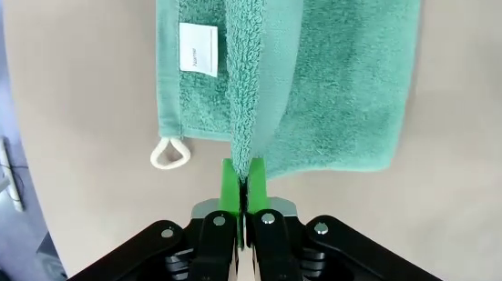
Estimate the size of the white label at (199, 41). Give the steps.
Physical size ~ 3.1 cm
Endpoints: (199, 25), (199, 72)
Size in pixels = 72 - 25 = 47 px
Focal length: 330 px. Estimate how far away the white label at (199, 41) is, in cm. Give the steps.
Depth = focal length * physical size / size in pixels = 330 * 3.1 / 47 = 21.8 cm
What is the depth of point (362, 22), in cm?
19.1
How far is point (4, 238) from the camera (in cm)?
183.1
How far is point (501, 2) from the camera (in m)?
0.172
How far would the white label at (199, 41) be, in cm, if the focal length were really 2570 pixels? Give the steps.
Depth = focal length * physical size / size in pixels = 2570 * 3.1 / 47 = 169.5 cm
